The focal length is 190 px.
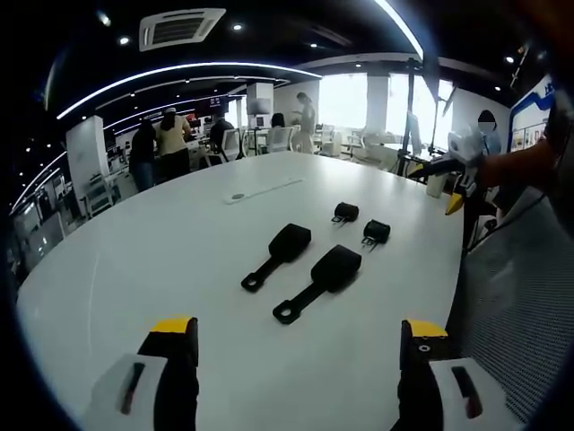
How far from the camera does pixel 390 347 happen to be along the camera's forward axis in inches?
6.90

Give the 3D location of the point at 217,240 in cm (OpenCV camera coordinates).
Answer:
(-15.6, 2.4, 35.6)

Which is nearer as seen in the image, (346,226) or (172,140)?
(346,226)

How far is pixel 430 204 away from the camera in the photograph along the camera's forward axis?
0.53 m

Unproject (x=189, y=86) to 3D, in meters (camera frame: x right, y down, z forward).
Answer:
(-3.308, -4.411, 3.972)

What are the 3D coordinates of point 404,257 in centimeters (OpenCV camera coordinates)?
(20.3, 5.5, 31.0)

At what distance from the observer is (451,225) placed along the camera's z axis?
40.3 cm

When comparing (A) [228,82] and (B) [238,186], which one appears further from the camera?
(A) [228,82]

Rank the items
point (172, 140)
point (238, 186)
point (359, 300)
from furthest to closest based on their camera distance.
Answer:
point (172, 140)
point (238, 186)
point (359, 300)

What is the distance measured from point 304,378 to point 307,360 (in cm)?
2.3

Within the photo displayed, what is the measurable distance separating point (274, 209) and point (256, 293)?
0.827 feet

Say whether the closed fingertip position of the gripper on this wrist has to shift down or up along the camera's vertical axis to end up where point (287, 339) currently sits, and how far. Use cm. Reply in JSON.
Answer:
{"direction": "down", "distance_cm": 7.3}

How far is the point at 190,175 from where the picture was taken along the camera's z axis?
80.1cm

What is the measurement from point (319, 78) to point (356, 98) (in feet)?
4.77

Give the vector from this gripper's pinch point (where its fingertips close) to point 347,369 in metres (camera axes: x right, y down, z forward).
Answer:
(0.053, 0.096, 0.044)

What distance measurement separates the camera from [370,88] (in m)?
3.58

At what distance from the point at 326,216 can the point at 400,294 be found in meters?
0.25

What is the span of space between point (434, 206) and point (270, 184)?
1.866ft

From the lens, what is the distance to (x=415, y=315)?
0.678ft

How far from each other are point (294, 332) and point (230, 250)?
193mm

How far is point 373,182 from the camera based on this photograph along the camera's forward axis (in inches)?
26.61

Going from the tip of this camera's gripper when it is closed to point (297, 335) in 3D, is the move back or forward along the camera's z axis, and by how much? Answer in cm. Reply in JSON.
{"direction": "forward", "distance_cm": 8.5}

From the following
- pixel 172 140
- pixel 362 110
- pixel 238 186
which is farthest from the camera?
pixel 362 110

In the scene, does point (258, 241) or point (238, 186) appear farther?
point (238, 186)

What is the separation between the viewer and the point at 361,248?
337mm

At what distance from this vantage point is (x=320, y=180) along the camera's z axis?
2.221 feet

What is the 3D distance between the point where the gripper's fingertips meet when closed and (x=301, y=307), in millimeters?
126
